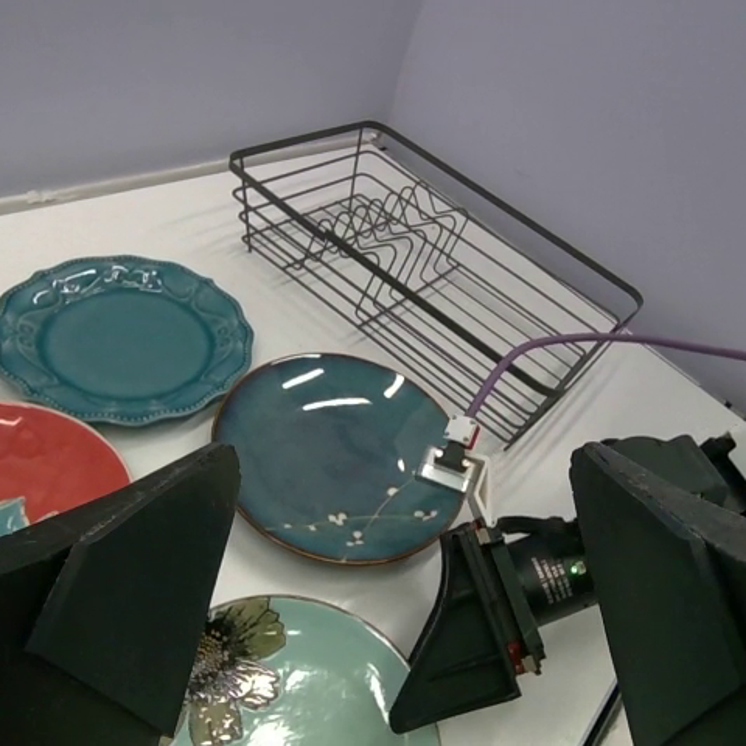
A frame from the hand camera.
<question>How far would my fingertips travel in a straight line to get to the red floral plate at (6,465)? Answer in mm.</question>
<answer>386 mm away.</answer>
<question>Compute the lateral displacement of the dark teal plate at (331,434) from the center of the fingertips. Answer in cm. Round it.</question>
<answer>8 cm to the left, approximately.</answer>
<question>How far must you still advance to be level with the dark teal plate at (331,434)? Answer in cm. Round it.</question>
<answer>Estimated 22 cm.</answer>
